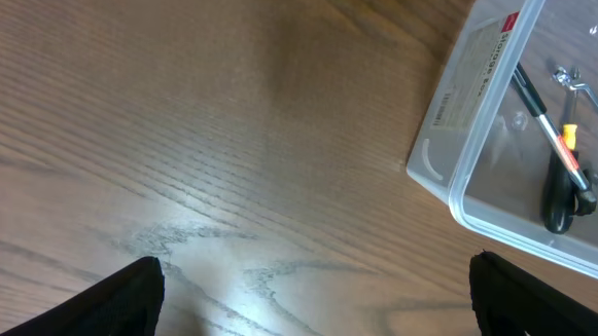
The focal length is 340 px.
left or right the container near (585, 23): Right.
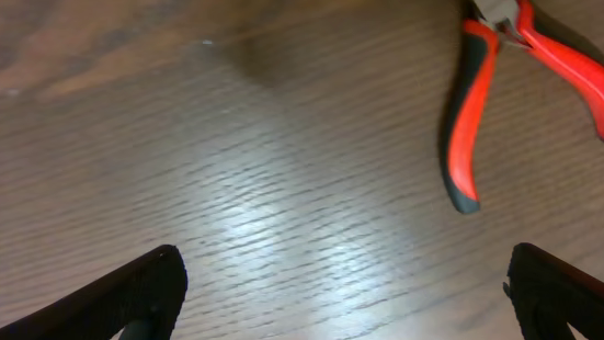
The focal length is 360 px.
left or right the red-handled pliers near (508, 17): Right.
